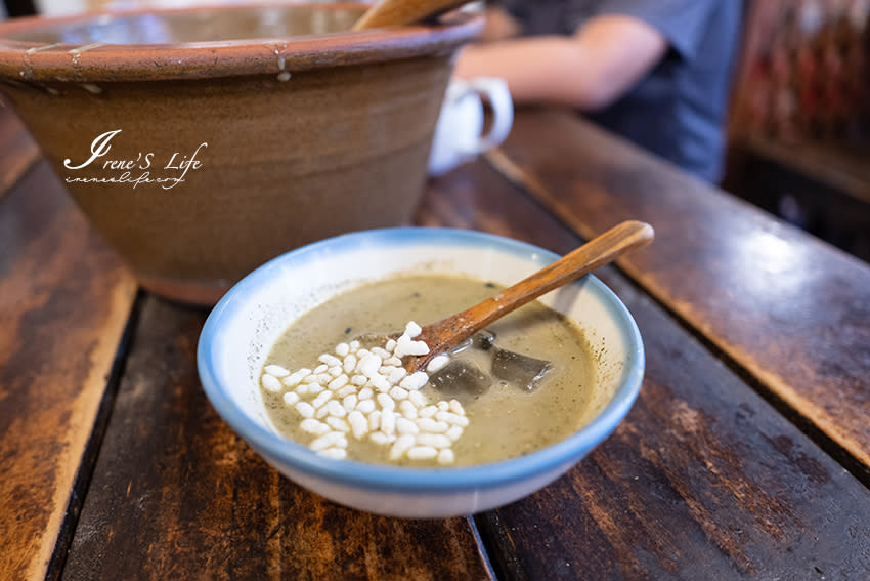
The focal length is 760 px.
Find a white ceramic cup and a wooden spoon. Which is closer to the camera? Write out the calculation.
White ceramic cup: at (469, 122), depth ≈ 42.8 cm
Wooden spoon: at (529, 290), depth ≈ 25.3 cm
Depths: 25.3 < 42.8
Closer: wooden spoon
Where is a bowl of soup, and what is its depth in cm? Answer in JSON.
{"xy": [431, 418], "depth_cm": 22.4}
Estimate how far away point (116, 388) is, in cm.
28.1
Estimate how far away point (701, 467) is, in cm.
24.2
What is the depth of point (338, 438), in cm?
21.5
